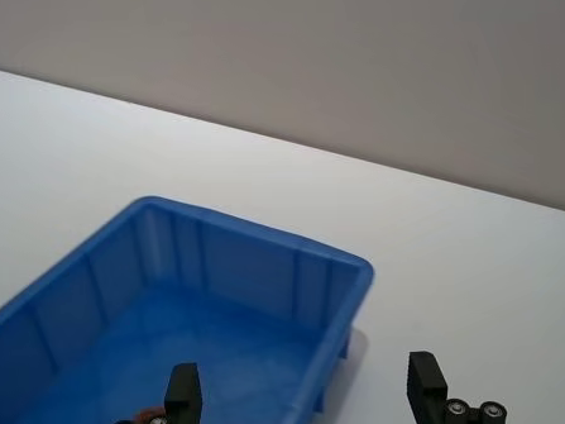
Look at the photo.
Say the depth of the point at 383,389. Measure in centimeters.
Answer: 32.1
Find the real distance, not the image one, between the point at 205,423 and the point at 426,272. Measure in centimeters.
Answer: 22.0
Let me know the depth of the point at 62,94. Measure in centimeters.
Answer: 68.0
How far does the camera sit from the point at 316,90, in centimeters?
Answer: 55.3
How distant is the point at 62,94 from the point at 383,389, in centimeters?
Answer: 57.9
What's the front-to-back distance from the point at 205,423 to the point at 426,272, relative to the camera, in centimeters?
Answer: 12.1
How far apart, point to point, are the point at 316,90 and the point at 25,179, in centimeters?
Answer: 31.7
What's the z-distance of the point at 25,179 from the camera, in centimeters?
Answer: 51.1
